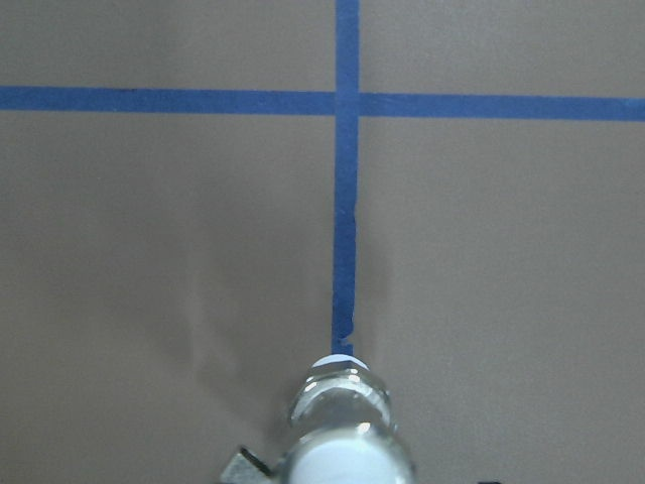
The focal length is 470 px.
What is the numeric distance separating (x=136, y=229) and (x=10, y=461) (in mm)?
121

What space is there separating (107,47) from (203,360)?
140 millimetres

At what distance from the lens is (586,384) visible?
0.699 ft

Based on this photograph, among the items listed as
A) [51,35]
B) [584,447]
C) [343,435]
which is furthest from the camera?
[584,447]

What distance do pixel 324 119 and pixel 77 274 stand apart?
12.6 centimetres

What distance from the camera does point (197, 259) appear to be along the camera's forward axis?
0.669 feet

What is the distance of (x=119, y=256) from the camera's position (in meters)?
0.20

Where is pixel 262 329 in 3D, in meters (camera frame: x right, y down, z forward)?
(-0.027, 0.038, 0.207)

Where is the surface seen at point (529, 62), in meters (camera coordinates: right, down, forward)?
(0.089, -0.078, 0.200)

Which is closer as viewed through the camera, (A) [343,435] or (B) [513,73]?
(A) [343,435]

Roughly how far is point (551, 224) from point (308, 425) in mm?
137

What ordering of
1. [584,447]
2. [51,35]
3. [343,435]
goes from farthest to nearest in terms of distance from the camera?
1. [584,447]
2. [51,35]
3. [343,435]

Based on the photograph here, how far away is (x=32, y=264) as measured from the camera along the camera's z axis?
203mm

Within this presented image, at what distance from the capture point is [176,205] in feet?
0.66

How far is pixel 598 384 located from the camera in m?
0.21

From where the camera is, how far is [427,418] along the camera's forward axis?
213mm

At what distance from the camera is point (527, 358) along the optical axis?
0.694 feet

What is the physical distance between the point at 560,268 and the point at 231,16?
0.18 meters

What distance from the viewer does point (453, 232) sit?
0.21 metres

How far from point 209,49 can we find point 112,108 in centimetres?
4.8

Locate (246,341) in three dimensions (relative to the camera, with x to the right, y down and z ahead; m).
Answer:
(-0.034, 0.043, 0.208)

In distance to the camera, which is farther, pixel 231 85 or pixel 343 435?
pixel 231 85
